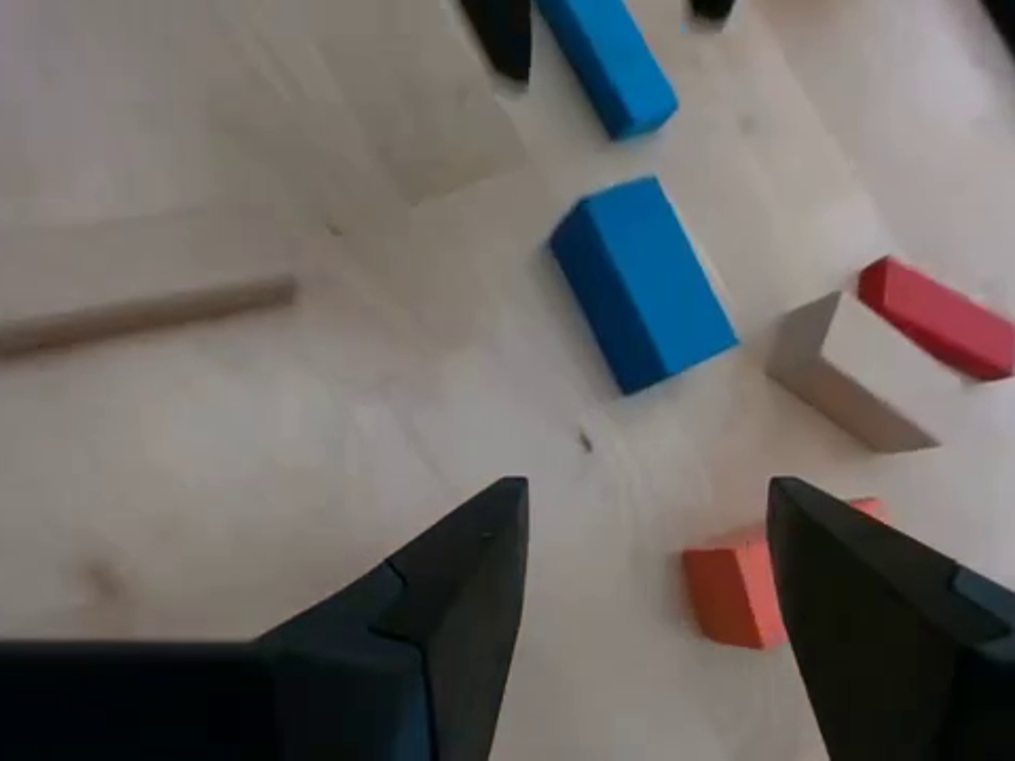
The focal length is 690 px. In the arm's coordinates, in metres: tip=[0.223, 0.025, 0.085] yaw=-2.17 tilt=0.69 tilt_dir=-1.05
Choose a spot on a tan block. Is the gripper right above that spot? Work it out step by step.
Tan block: at (855, 377)
Spot straight below the gripper: (500, 529)
Offset right in the picture ≈ 0.116 m
Offset up in the picture ≈ 0.052 m
Picture right, in the arm's axes = (cos(yaw), sin(yaw)) = (cos(-2.17), sin(-2.17)) = (-0.564, -0.826)
Picture up, in the arm's axes = (-sin(yaw), cos(yaw)) = (0.826, -0.564)
Move = offset right × picture right + offset up × picture up = 0.116 × (-0.564, -0.826) + 0.052 × (0.826, -0.564) = (-0.022, -0.125) m
Goal = tip + move = (0.223, 0.025) + (-0.022, -0.125) = (0.201, -0.100) m
Length of the move = √((-0.022)² + (-0.125)²) = 0.127 m
Lined up (within 0.02 m)? 0.127 ≥ 0.02, so no
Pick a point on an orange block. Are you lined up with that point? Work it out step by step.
Orange block: at (747, 592)
Spot straight below the gripper: (500, 529)
Offset right in the picture ≈ 0.067 m
Offset up in the picture ≈ -0.018 m
Picture right, in the arm's axes = (cos(yaw), sin(yaw)) = (cos(-2.17), sin(-2.17)) = (-0.564, -0.826)
Picture up, in the arm's axes = (-sin(yaw), cos(yaw)) = (0.826, -0.564)
Move = offset right × picture right + offset up × picture up = 0.067 × (-0.564, -0.826) + (-0.018) × (0.826, -0.564) = (-0.053, -0.045) m
Goal = tip + move = (0.223, 0.025) + (-0.053, -0.045) = (0.170, -0.020) m
Length of the move = √((-0.053)² + (-0.045)²) = 0.070 m
Lined up (within 0.02 m)? 0.070 ≥ 0.02, so no
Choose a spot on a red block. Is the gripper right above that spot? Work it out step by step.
Red block: at (939, 318)
Spot straight below the gripper: (500, 529)
Offset right in the picture ≈ 0.177 m
Offset up in the picture ≈ 0.085 m
Picture right, in the arm's axes = (cos(yaw), sin(yaw)) = (cos(-2.17), sin(-2.17)) = (-0.564, -0.826)
Picture up, in the arm's axes = (-sin(yaw), cos(yaw)) = (0.826, -0.564)
Move = offset right × picture right + offset up × picture up = 0.177 × (-0.564, -0.826) + 0.085 × (0.826, -0.564) = (-0.030, -0.194) m
Goal = tip + move = (0.223, 0.025) + (-0.030, -0.194) = (0.193, -0.169) m
Length of the move = √((-0.030)² + (-0.194)²) = 0.196 m
Lined up (within 0.02 m)? 0.196 ≥ 0.02, so no
